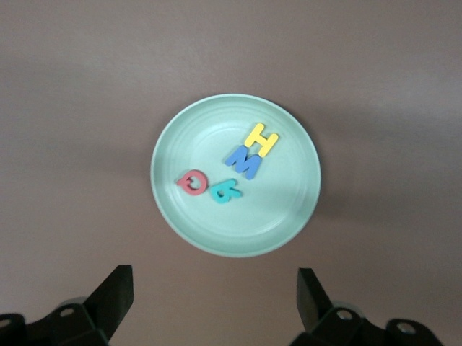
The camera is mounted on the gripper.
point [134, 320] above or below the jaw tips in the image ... below
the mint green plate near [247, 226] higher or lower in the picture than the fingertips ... higher
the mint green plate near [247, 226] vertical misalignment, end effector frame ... down: 2.1 centimetres
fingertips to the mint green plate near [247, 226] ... 20.2 centimetres
